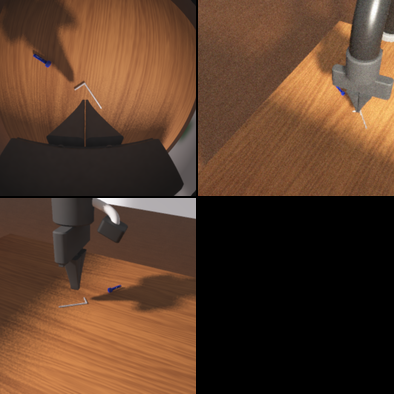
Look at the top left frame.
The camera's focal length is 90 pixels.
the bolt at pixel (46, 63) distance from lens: 116 millimetres
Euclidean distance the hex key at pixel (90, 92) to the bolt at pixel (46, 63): 90 millimetres
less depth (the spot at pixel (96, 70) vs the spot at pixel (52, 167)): The spot at pixel (52, 167)
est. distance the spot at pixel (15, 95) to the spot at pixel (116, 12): 266 millimetres
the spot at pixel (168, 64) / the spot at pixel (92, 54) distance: 190 millimetres
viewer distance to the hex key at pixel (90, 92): 156 millimetres
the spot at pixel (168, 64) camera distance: 165 millimetres
